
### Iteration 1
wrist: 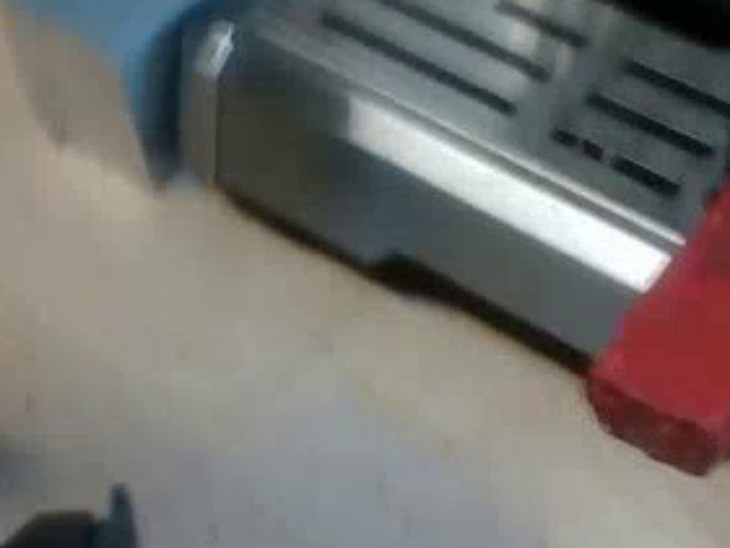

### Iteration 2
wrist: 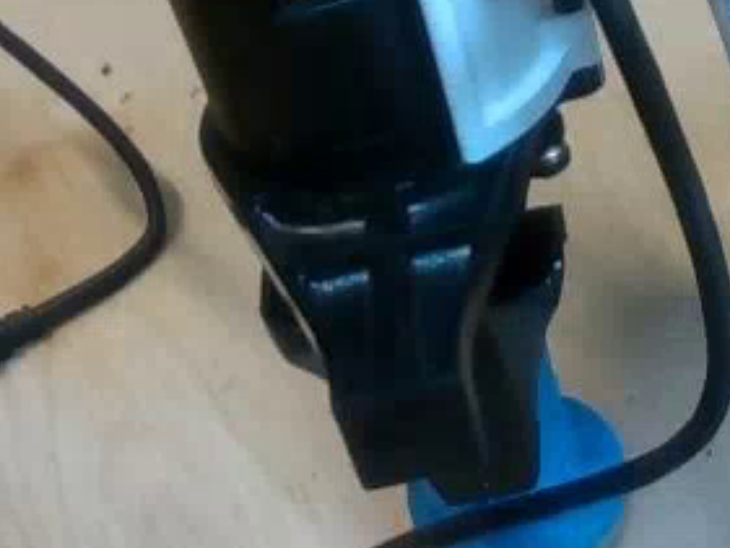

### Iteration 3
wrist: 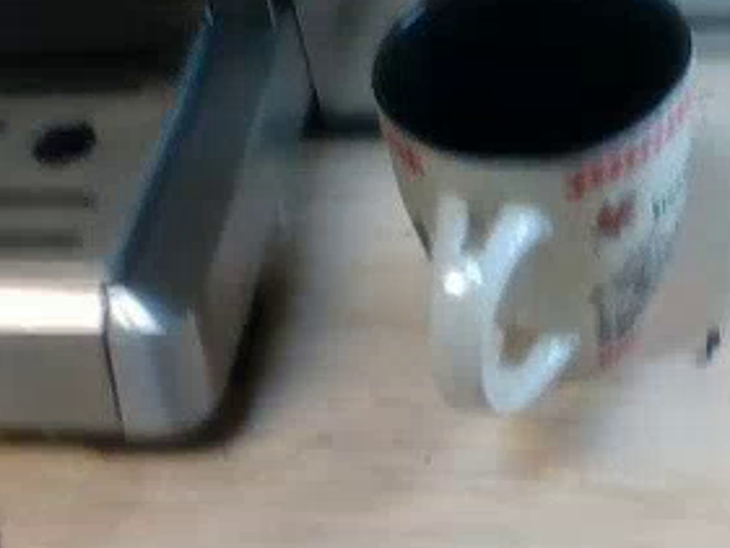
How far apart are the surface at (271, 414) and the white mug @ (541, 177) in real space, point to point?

0.130 m

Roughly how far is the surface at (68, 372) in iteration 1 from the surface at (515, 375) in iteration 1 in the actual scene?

0.121 m

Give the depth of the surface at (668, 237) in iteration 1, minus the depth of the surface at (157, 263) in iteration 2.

-0.085 m

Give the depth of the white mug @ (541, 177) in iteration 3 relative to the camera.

0.373 m

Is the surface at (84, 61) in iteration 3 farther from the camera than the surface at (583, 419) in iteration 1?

Yep

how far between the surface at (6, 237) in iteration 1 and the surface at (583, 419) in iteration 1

0.180 m

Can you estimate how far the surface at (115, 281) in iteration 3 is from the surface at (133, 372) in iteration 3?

0.024 m

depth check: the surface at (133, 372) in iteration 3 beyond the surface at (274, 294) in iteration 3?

Nope

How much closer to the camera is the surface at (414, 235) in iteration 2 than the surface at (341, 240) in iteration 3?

0.257 m

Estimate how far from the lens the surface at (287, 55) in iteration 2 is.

0.247 m

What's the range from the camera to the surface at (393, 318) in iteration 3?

0.482 m

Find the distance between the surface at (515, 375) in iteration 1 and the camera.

0.418 m

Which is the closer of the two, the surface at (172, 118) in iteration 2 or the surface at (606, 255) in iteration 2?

The surface at (606, 255) in iteration 2

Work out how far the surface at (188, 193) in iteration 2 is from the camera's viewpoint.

0.470 m

